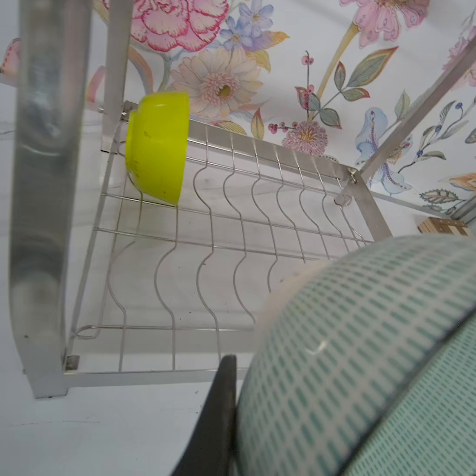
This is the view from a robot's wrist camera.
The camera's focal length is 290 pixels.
A gripper closing on the smooth lime-yellow plastic bowl seen at 157,126 needs an opening of about 5.7 cm.
The distance from the camera to the dish rack seen at 186,267 comes out to 32.3 cm.
From the lens, the pale aqua dash-patterned ceramic bowl seen at 452,328 is about 4.8 cm away.
